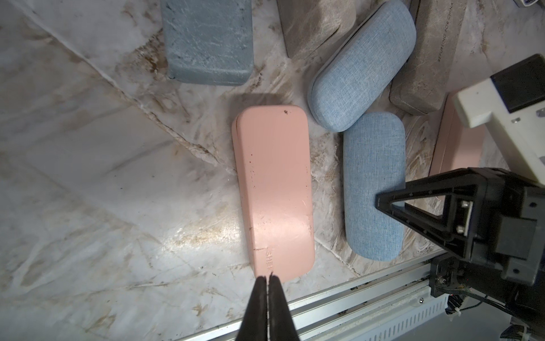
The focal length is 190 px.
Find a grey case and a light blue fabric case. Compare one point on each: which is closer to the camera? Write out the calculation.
Grey case: at (207, 27), depth ≈ 13.6 cm
Light blue fabric case: at (356, 74), depth ≈ 18.8 cm
Depths: 13.6 < 18.8
Closer: grey case
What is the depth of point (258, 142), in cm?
16.4
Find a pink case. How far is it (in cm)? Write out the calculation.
Pixel: (271, 146)
Edge pixels: (267, 106), (283, 282)
Size in the image = √((283 − 267)² + (282 − 106)²) = 177 px
Real size ≈ 15.8 cm
Depth = focal length × real size / size in the image = 190 × 15.8 / 177 = 17.0 cm
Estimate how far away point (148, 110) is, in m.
0.157
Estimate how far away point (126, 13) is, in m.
0.144
